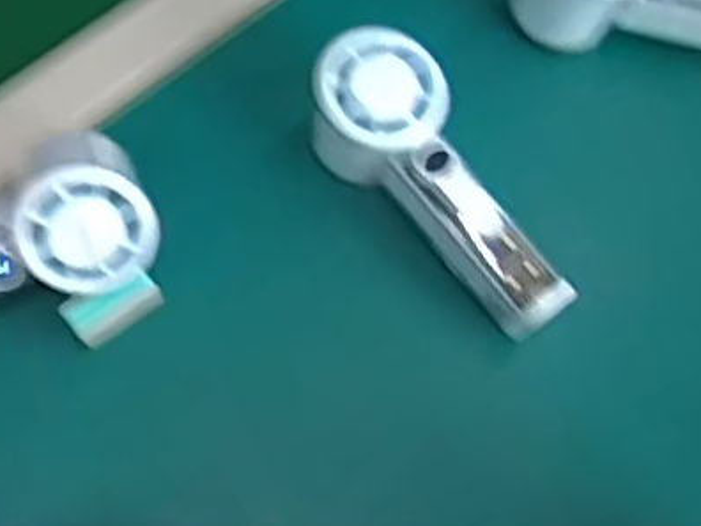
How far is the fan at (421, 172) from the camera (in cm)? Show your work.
Edges: (335, 37), (518, 340)
True span ≈ 16.7 cm
Span in the image = √((518 - 335)² + (340 - 37)²) = 354 px
Focal length ≈ 1000 px
Depth = focal length × true span / span in the image = 1000 × 16.7 / 354 = 47.2 cm
